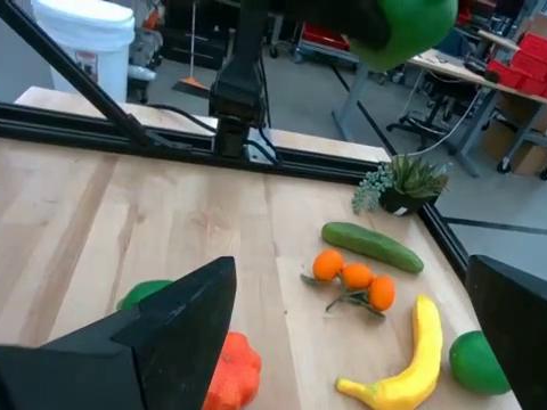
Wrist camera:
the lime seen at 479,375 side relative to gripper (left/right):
right
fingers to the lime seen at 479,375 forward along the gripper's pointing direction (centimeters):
21.4
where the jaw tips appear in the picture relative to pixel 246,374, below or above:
above
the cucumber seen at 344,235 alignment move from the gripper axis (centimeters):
3.2 right; 17.7 down
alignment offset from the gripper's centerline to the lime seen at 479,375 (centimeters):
16.9 right; 25.8 down
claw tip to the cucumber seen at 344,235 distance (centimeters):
44.2
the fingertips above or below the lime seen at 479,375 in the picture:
above
